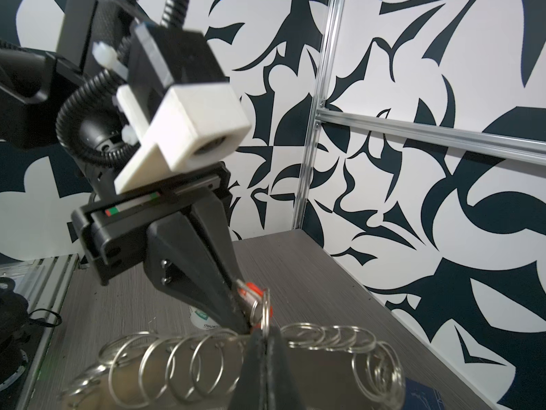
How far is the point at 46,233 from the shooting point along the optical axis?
57.0 centimetres

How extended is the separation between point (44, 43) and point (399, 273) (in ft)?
3.060

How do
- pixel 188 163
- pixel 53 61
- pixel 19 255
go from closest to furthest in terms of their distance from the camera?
pixel 188 163 < pixel 53 61 < pixel 19 255

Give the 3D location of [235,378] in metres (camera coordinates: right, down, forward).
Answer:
(-0.017, 0.076, 0.106)

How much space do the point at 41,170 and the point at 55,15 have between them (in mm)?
307

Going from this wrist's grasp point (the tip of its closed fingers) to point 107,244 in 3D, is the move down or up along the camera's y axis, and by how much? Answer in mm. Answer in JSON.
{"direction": "up", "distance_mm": 33}

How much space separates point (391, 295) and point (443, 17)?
0.592 metres

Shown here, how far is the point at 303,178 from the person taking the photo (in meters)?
0.875

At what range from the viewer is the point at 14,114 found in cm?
15.5

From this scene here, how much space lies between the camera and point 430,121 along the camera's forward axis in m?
0.504

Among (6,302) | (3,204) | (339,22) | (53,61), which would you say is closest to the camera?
(53,61)

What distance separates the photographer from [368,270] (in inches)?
26.69

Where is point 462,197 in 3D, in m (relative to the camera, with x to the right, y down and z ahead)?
(0.378, -0.013, 0.470)

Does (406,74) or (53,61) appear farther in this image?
(406,74)

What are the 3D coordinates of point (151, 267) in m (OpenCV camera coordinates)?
(-0.081, 0.039, 0.149)

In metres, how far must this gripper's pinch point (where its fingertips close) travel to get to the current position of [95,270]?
0.106

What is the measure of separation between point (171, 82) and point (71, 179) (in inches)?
26.02

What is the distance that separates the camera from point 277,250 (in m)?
0.759

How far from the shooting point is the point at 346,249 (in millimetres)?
743

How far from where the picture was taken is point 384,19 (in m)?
0.571

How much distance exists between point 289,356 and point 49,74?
23.0cm

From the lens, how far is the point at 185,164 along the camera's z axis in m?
0.096

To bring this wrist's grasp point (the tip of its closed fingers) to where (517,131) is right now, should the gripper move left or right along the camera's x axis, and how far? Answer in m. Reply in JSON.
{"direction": "right", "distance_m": 0.408}

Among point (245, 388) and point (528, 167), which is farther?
point (528, 167)

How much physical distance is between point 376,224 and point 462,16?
0.436 m

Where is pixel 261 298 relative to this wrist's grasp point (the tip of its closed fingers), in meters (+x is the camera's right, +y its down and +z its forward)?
(-0.002, -0.004, 0.030)

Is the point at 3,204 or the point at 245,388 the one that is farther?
the point at 3,204
